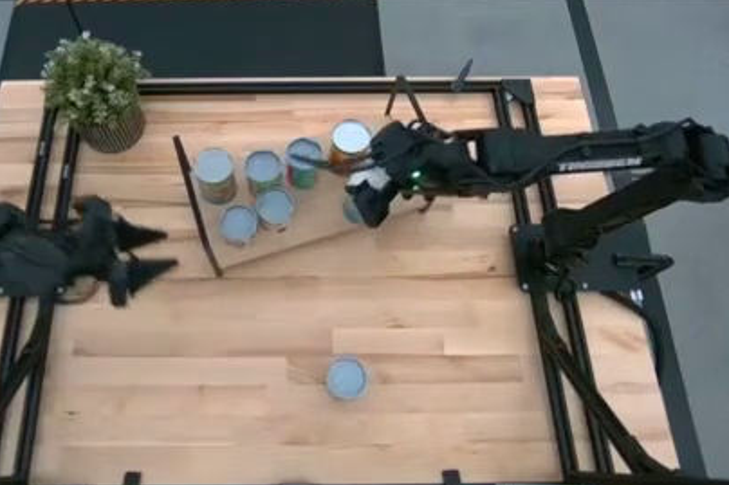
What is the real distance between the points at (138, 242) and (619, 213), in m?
0.690
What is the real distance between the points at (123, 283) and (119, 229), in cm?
14.2
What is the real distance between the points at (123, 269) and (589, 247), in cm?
69.7
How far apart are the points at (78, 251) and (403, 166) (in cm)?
43.2
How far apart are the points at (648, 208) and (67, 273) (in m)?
0.784
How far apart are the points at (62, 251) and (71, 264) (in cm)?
2.0
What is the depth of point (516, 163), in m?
0.688
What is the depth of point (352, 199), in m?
0.809
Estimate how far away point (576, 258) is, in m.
0.914
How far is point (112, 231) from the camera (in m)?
0.839
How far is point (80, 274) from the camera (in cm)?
76.2
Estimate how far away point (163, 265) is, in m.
0.778
